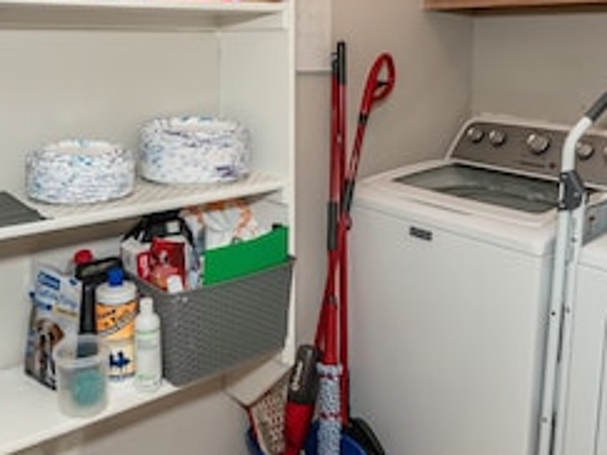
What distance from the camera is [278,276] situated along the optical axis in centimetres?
163

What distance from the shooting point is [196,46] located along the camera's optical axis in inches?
67.2

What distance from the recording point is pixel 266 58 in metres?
1.62

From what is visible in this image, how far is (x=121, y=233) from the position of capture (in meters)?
1.72

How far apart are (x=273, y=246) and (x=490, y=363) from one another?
0.64m

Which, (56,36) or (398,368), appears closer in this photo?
(56,36)

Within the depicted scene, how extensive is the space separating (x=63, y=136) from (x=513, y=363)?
1.21m

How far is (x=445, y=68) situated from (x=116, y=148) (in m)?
1.40

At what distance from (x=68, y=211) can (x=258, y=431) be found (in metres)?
1.06

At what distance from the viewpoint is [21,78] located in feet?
4.79

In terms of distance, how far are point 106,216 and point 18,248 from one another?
0.36 meters

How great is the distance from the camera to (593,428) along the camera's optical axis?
1.64 metres

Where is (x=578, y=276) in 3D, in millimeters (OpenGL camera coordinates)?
(634, -102, -1605)

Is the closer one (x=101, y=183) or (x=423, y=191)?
(x=101, y=183)

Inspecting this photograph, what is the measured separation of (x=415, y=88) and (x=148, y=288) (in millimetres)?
1242

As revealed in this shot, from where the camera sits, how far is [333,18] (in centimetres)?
201

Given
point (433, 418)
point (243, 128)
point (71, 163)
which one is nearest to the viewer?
point (71, 163)

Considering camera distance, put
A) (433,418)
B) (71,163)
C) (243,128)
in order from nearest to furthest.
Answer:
(71,163) < (243,128) < (433,418)

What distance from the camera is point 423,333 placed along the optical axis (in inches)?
76.0

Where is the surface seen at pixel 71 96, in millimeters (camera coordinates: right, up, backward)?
(-541, 311, -1543)

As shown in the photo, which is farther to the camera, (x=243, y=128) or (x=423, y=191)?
(x=423, y=191)

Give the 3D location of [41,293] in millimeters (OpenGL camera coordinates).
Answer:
(-590, -138, -1547)

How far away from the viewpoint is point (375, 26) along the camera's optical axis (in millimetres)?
2131
